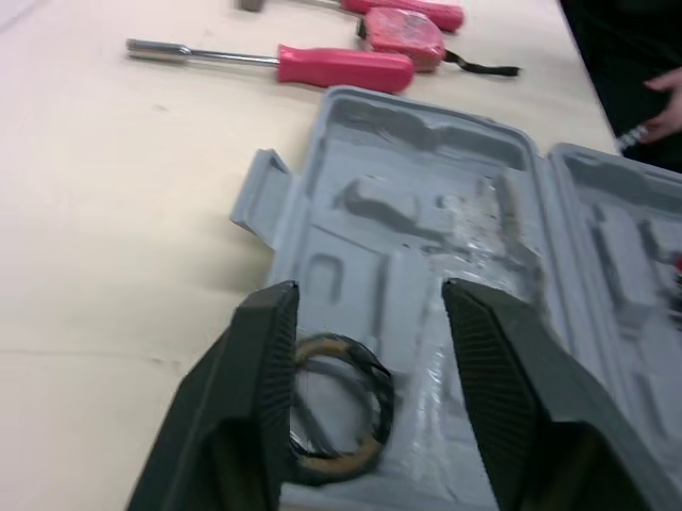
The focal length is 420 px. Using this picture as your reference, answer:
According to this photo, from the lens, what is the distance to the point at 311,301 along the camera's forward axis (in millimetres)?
159

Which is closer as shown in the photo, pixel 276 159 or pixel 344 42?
pixel 276 159

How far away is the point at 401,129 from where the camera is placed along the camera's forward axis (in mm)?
236

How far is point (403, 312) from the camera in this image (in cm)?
16.4

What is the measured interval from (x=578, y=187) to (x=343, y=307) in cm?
16.1

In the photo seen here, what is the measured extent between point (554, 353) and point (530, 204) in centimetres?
16.6

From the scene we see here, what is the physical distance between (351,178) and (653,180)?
0.172m

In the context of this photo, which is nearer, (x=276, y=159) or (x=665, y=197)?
(x=276, y=159)

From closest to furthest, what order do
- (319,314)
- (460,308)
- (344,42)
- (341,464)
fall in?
(460,308) < (341,464) < (319,314) < (344,42)

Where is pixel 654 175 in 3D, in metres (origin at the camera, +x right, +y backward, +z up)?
(0.177, -0.231, 0.046)

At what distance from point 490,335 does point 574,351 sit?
0.118 m

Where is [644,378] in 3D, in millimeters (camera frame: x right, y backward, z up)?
(116, -157, -47)

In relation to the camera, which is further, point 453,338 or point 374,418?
point 374,418

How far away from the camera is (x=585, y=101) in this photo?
1.024 ft

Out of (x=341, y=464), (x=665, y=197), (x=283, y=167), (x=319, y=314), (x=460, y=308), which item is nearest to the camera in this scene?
(x=460, y=308)

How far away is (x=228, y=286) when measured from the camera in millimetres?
176

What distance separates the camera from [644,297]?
175 mm

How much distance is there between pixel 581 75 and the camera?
337 millimetres

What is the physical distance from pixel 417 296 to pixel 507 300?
0.092m

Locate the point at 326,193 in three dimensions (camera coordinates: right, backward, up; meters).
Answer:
(-0.006, -0.199, 0.030)

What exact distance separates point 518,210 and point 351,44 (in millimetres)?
193

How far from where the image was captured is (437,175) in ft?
0.718

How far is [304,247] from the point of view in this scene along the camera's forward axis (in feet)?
0.573
